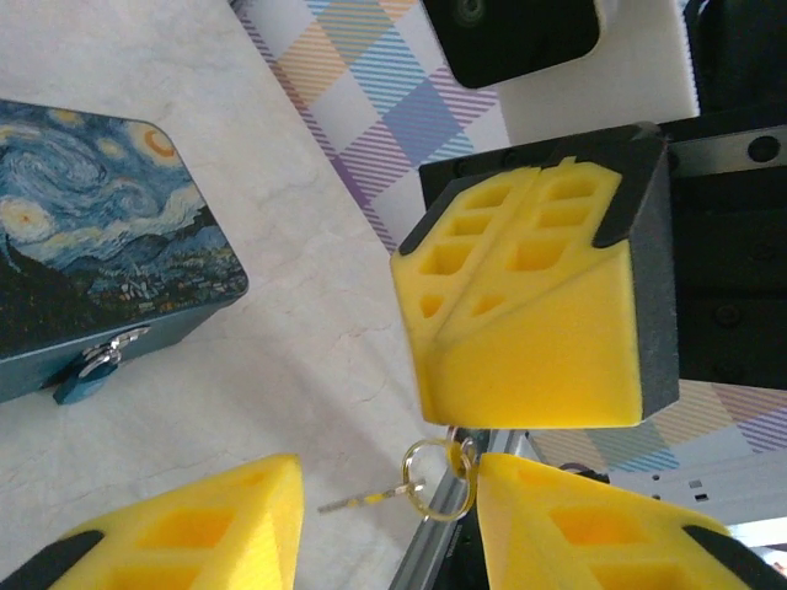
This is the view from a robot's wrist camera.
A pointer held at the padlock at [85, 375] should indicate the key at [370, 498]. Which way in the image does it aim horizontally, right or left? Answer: right
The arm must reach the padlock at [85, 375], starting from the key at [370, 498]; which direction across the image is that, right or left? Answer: left
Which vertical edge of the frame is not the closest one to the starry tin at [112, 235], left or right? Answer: right
